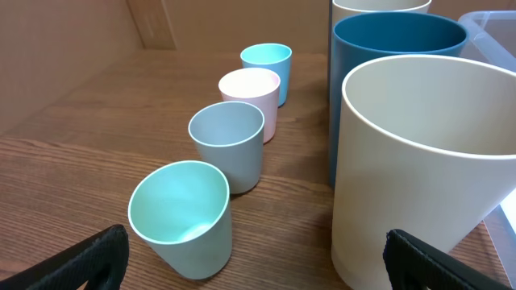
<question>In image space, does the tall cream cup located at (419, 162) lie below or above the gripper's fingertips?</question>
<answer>above</answer>
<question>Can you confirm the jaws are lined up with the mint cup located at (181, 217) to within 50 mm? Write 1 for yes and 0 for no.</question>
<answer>0</answer>
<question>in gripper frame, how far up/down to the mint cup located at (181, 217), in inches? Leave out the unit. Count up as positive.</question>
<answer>-3.9</answer>
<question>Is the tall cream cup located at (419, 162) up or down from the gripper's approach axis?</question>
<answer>up</answer>
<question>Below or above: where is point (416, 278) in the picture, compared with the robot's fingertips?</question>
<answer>below</answer>
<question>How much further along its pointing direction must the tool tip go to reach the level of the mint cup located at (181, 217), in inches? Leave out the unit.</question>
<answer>4.8</answer>
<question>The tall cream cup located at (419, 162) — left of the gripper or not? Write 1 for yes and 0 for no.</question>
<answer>0</answer>
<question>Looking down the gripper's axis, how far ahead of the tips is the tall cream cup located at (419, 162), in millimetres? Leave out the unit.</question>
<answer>15</answer>
